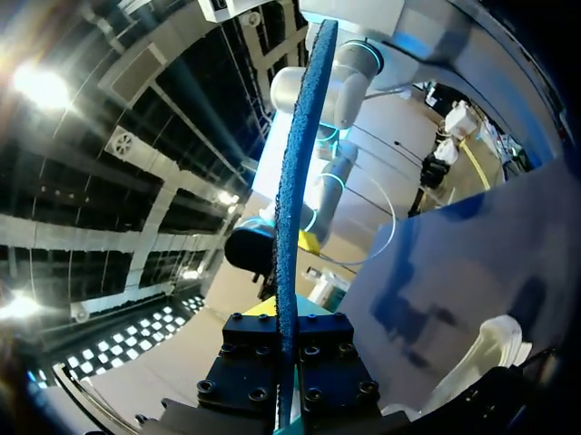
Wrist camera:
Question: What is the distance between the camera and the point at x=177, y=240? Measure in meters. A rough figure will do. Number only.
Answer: 5.62

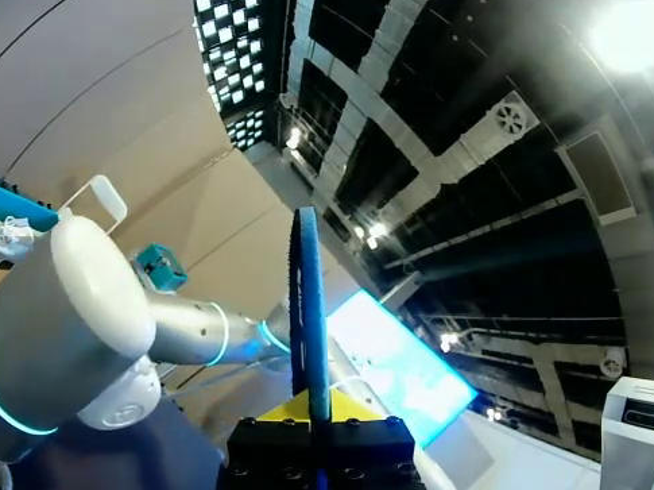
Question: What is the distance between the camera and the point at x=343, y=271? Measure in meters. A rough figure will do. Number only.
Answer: 2.28

